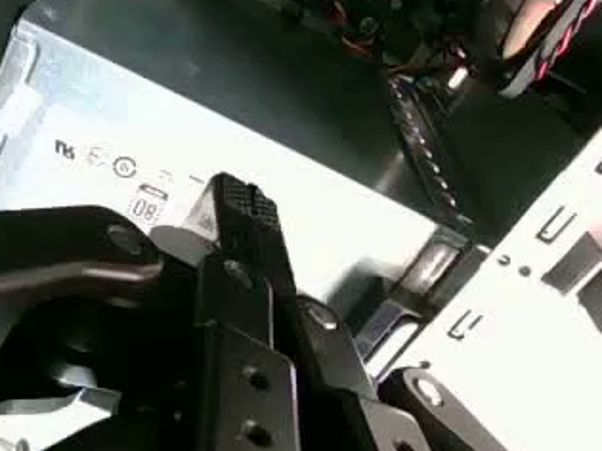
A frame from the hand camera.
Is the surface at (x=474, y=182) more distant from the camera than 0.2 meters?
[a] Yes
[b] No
a
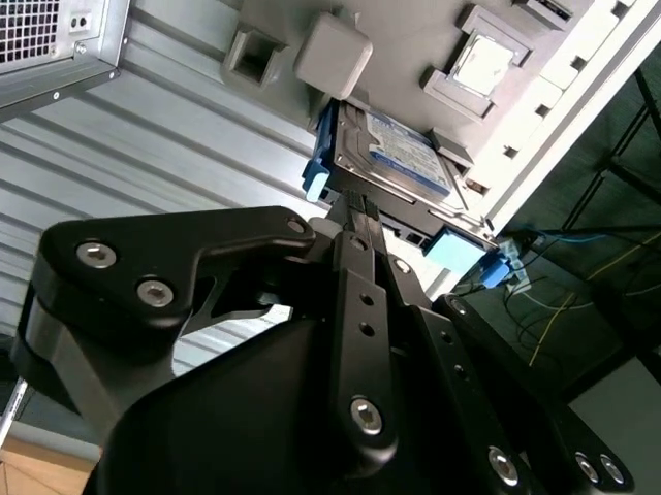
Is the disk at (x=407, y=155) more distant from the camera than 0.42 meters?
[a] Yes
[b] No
b
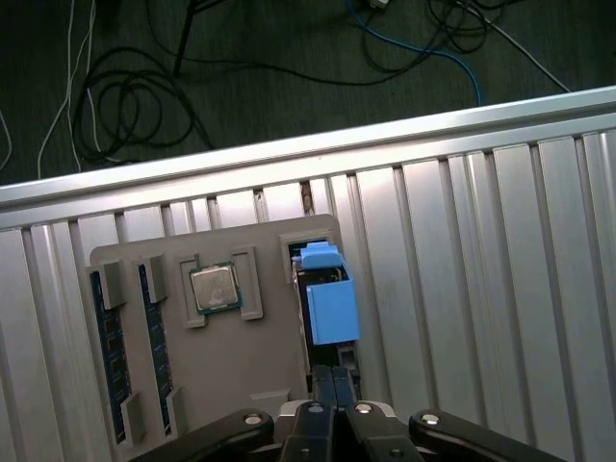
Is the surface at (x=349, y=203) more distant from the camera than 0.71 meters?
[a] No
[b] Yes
a
